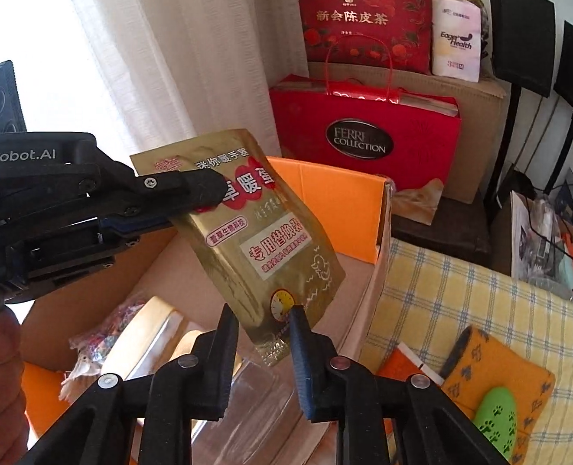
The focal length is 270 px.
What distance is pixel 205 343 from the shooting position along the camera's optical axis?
86 millimetres

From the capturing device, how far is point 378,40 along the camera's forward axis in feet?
1.11

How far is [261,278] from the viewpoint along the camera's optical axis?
121mm

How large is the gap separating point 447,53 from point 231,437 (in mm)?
584

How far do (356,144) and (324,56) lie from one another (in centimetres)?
17.4

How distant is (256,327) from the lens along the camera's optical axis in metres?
0.11

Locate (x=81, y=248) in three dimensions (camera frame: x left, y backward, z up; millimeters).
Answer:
(81, -83, -6)

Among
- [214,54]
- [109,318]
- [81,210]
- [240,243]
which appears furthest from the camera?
[214,54]

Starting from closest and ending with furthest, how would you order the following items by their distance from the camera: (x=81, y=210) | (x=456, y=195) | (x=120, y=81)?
(x=81, y=210), (x=120, y=81), (x=456, y=195)

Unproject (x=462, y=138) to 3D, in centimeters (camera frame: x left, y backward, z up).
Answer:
(-33.3, -40.1, 17.6)

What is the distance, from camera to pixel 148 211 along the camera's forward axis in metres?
0.10

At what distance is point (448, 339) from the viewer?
0.19 m

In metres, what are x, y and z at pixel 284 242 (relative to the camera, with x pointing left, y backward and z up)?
(0.001, -0.135, -0.005)

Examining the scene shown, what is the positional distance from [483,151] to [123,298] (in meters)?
0.63

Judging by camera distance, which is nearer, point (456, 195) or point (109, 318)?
point (109, 318)

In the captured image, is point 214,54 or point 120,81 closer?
point 120,81

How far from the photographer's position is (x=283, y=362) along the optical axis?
198mm

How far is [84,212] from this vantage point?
7.3 cm

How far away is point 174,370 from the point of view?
0.07 m

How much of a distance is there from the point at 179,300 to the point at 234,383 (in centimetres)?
14.5

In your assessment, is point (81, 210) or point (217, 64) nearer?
point (81, 210)

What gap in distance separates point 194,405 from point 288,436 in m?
0.15

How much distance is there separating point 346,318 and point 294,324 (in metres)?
0.13
